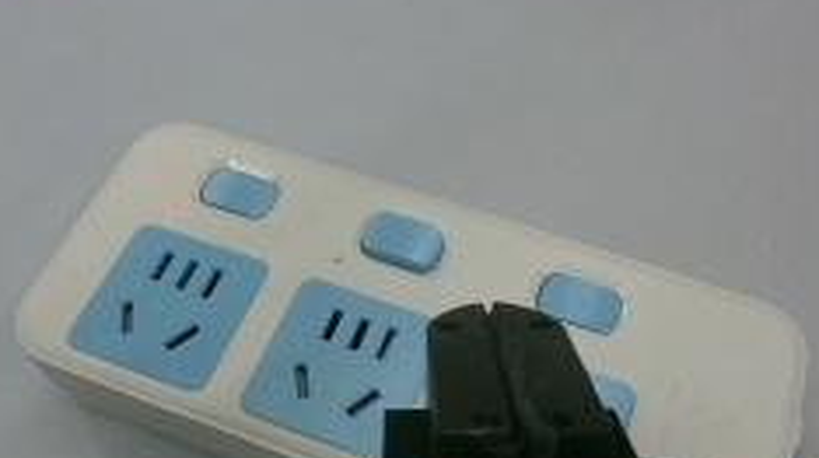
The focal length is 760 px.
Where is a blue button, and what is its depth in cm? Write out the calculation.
Position in the image: (397, 239)
Endpoints: (364, 229), (440, 254)
Apparent size = √((440 − 364)² + (254 − 229)²) = 80 px
Real size ≈ 1.9 cm
Distance = focal length × real size ÷ apparent size = 760 × 1.9 ÷ 80 = 18.1 cm
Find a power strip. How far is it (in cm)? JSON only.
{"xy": [253, 270], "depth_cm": 17.2}
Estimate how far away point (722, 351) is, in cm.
16.7
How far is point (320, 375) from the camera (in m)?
0.160
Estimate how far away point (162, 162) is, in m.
0.187
